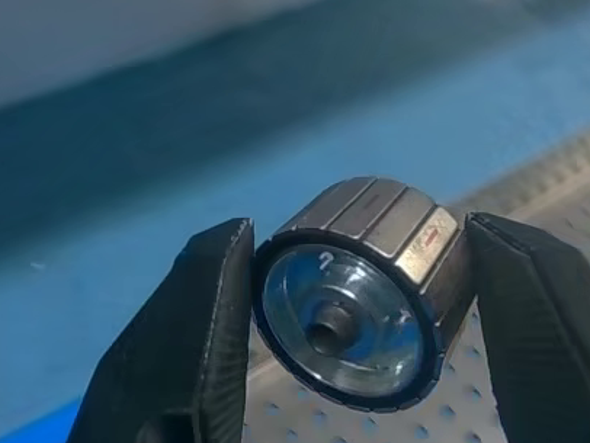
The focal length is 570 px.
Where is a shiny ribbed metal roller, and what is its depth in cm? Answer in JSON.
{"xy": [364, 288], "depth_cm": 9.5}
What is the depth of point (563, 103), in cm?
40.4
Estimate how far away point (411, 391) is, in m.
0.098
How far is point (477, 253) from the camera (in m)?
0.099
